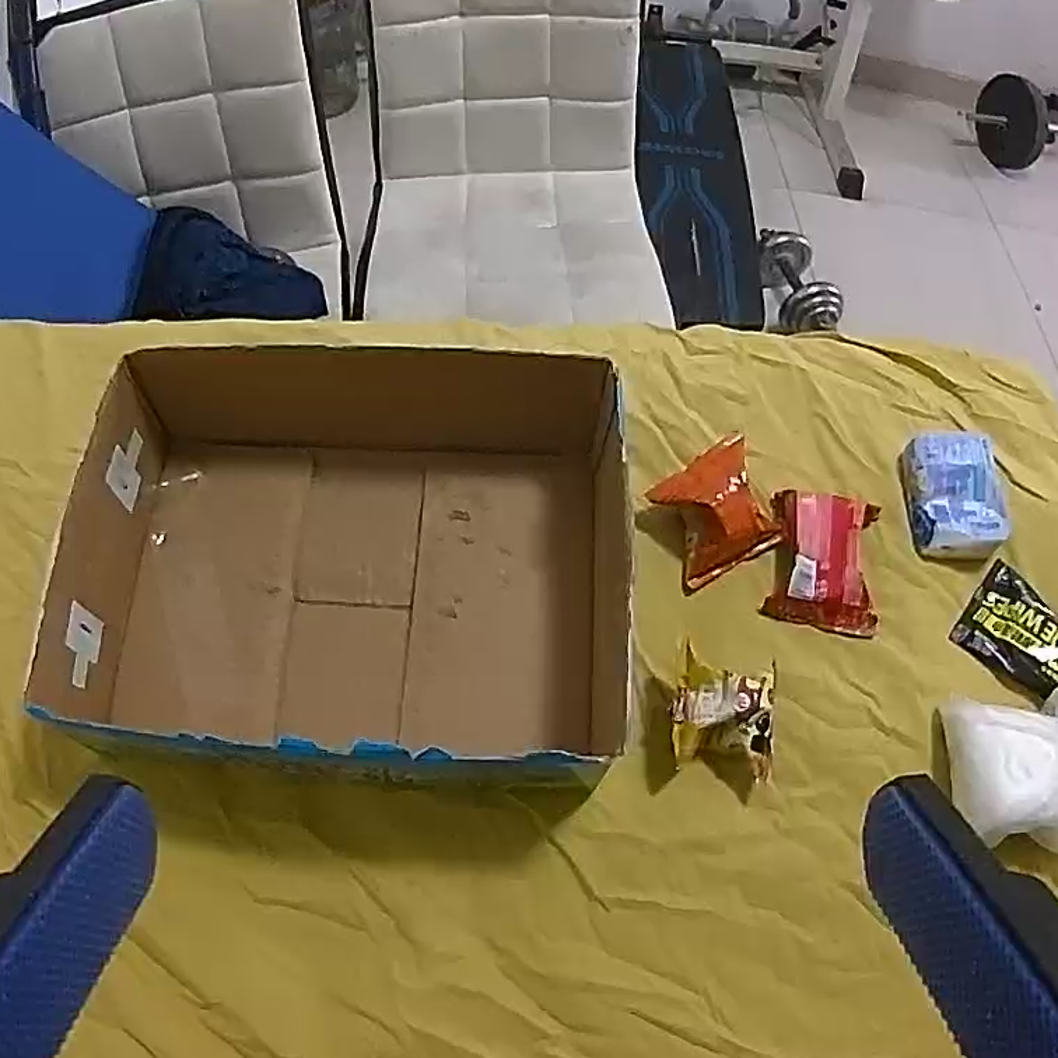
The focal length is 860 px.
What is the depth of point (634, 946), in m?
0.452
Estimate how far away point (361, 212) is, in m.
1.206
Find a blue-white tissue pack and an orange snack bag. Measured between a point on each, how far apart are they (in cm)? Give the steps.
Blue-white tissue pack: at (957, 489), depth: about 57.4 cm
Orange snack bag: at (708, 507), depth: about 55.4 cm
Gap in the image plane: about 20.2 cm
Depth gap = 57.4 - 55.4 = 2.0 cm
Distance = sqrt(gap in the image plane^2 + depth gap^2) = sqrt(20.2^2 + 2.0^2) = 20.3 cm
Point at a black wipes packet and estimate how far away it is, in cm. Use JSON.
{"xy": [1030, 629], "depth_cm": 53.5}
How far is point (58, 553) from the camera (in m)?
0.454
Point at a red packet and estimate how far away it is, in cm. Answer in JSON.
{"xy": [823, 561], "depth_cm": 55.0}
